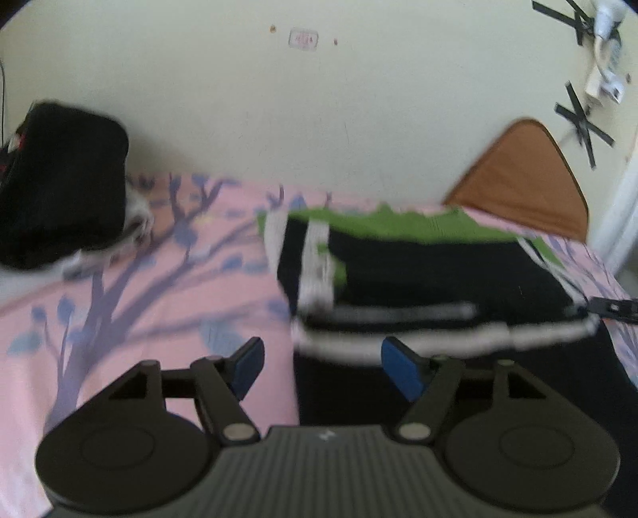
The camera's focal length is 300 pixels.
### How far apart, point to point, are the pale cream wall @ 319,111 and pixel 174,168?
0.217 metres

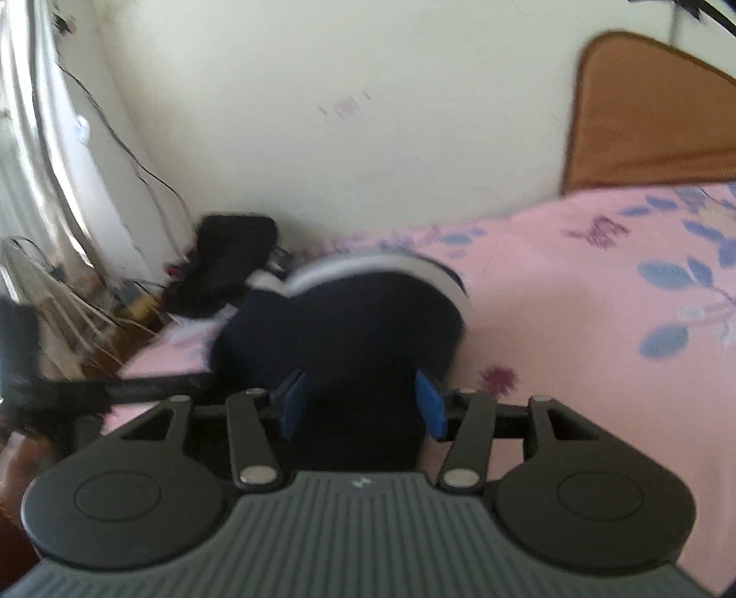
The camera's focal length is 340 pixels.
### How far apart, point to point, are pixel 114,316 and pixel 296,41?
0.775 metres

